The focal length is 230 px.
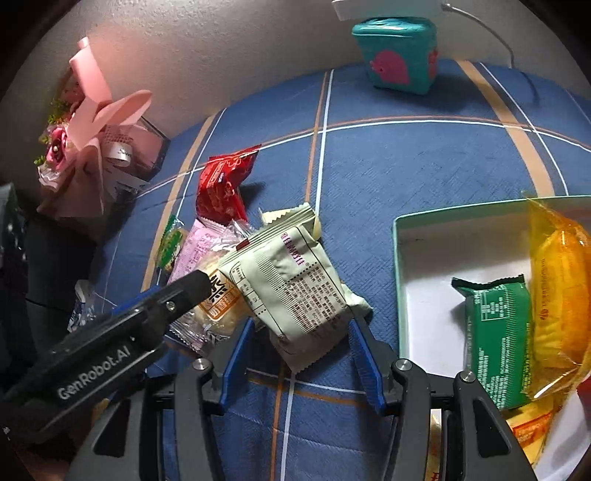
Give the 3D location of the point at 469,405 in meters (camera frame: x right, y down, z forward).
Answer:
(0.057, 0.049, 0.048)

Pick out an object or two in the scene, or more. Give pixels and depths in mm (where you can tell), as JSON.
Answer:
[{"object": "green bar", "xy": [494, 332]}, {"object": "pale green packet", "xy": [291, 285], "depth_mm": 113}, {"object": "orange pack", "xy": [560, 280]}, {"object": "blue plaid desk", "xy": [406, 166], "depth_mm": 157}]

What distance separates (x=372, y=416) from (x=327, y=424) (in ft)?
0.10

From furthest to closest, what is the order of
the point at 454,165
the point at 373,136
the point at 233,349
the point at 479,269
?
1. the point at 373,136
2. the point at 454,165
3. the point at 479,269
4. the point at 233,349

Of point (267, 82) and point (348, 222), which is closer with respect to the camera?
point (348, 222)

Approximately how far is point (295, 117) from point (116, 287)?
0.40m

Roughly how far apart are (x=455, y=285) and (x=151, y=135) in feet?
1.80

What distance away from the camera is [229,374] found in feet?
0.23

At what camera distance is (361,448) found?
10.8 centimetres

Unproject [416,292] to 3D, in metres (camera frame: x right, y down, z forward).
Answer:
(0.072, 0.020, 0.127)

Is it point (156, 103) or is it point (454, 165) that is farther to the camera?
point (156, 103)

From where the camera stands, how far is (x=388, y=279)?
14.0cm

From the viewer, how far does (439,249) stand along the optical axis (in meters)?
0.13

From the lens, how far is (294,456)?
12.2cm

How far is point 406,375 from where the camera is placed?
67 mm

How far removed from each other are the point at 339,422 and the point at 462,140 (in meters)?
0.24

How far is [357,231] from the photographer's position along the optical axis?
159 mm

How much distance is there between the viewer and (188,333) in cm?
13.7
